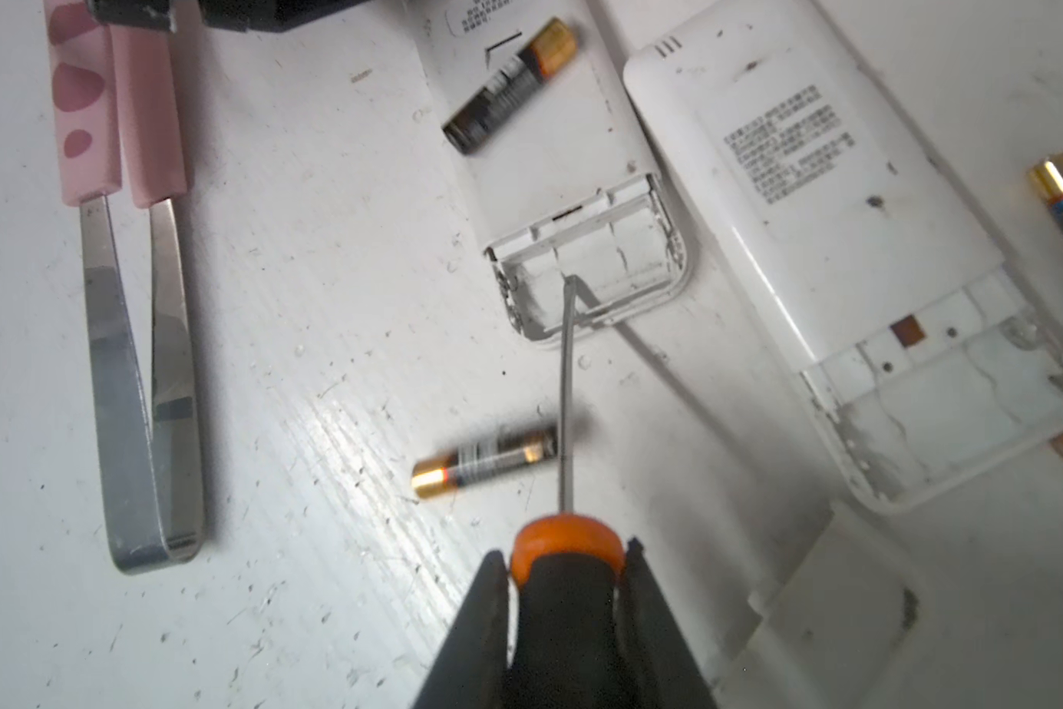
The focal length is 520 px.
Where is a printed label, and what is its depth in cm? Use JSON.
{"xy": [784, 152], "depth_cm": 12.9}
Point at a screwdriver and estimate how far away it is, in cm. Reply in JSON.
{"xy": [569, 703], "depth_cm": 6.2}
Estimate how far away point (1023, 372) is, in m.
0.113
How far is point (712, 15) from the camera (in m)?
0.143
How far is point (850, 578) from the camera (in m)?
0.117
